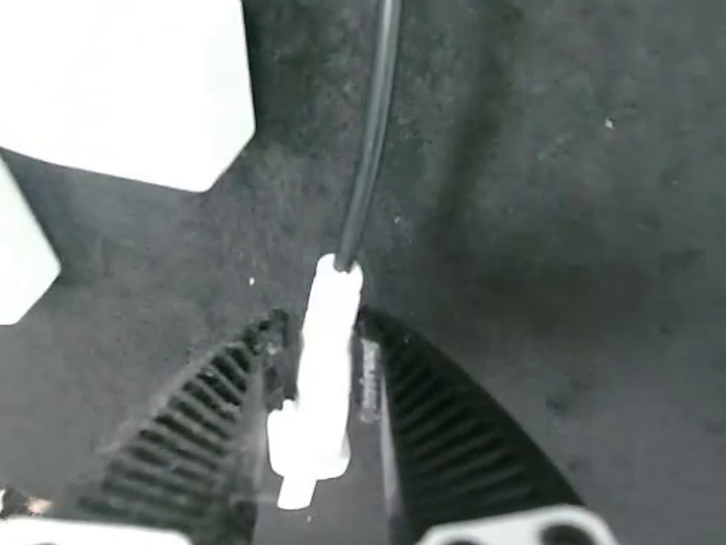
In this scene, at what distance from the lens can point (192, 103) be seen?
0.10 metres

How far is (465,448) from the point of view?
96 millimetres

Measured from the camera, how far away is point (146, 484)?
0.09 m

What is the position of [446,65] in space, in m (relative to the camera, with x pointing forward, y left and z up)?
(0.110, -0.014, 0.036)

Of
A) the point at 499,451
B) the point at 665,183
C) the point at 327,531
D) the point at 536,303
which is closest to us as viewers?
the point at 499,451

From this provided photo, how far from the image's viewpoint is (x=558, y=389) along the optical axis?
15.3 centimetres

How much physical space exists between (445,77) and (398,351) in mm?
49

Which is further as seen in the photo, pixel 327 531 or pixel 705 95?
pixel 327 531

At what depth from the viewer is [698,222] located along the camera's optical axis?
0.12 meters

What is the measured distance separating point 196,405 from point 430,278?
58 mm

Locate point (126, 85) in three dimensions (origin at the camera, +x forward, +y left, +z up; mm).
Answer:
(100, 37, 29)

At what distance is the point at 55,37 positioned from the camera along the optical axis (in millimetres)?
97

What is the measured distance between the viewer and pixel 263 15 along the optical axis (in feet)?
0.36

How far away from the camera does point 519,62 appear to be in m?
0.11

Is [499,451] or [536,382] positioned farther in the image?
[536,382]

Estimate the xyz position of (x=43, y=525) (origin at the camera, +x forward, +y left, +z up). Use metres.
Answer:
(0.080, 0.039, -0.031)

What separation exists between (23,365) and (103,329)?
0.03 metres

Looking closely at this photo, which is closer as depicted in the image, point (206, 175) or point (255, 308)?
point (206, 175)

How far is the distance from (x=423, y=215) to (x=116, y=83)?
0.06 m

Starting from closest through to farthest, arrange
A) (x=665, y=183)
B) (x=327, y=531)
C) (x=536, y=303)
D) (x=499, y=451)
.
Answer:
(x=499, y=451) < (x=665, y=183) < (x=536, y=303) < (x=327, y=531)

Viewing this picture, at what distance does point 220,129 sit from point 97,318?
0.253ft

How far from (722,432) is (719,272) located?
48 millimetres

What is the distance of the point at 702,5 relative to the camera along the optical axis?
0.10 m
